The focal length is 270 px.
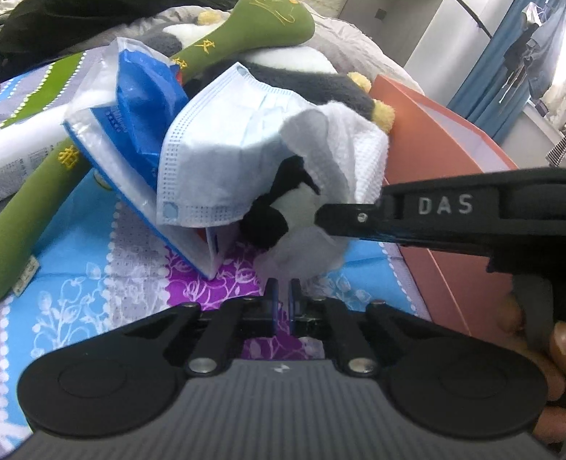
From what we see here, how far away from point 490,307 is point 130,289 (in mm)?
264

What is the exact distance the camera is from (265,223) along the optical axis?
0.187 m

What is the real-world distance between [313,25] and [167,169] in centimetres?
28.4

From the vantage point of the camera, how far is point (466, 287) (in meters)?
0.188

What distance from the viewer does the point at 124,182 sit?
0.131 metres

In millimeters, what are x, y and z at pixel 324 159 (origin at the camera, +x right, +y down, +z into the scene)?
(20, -33, 124)

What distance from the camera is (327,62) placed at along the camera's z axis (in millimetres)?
269

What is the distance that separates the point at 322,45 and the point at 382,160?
0.448 metres

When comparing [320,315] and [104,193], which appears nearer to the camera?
[320,315]

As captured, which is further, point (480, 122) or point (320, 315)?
point (480, 122)

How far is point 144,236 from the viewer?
0.175 meters

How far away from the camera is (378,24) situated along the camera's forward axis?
62.55 inches

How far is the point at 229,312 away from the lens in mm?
93

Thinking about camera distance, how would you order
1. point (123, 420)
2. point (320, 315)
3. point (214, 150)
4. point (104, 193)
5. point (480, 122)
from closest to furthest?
point (123, 420), point (320, 315), point (214, 150), point (104, 193), point (480, 122)

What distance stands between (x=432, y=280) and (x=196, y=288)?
20.3cm

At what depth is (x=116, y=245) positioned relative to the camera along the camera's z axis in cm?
16.2

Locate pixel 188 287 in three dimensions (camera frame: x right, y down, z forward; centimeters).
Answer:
(-6.1, 3.7, 16.5)

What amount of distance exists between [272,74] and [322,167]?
167 millimetres

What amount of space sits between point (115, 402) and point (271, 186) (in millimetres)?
165

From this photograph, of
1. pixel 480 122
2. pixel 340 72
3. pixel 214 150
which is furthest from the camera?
pixel 480 122

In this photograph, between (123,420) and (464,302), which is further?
(464,302)

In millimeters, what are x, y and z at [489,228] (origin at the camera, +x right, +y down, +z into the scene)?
(62, 0, 63)

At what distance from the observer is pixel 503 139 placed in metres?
1.625
